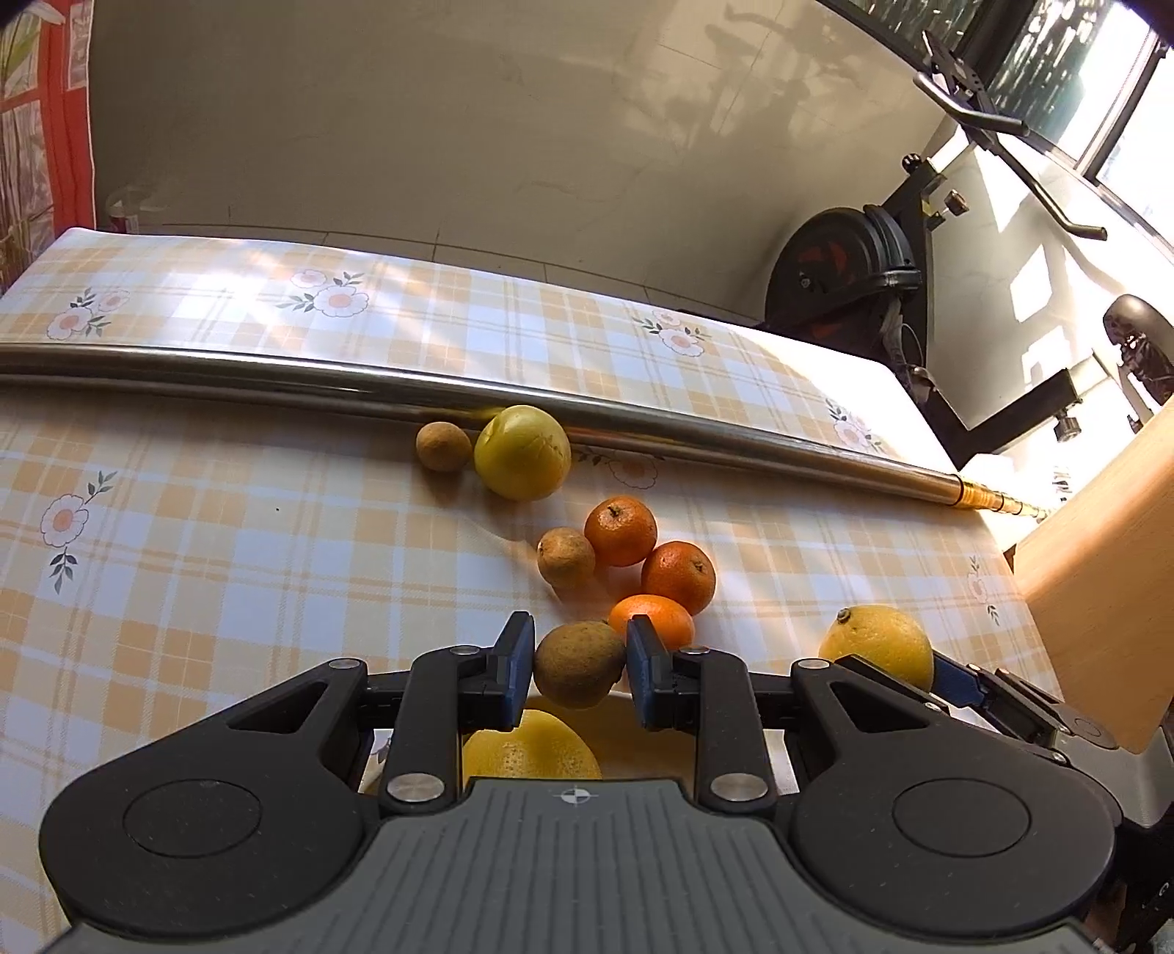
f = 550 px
Where would the large yellow lemon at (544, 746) be in the camera's coordinate system (x right, y down, z forward)? Give x, y, z in meters.
(-0.012, 0.080, 0.160)
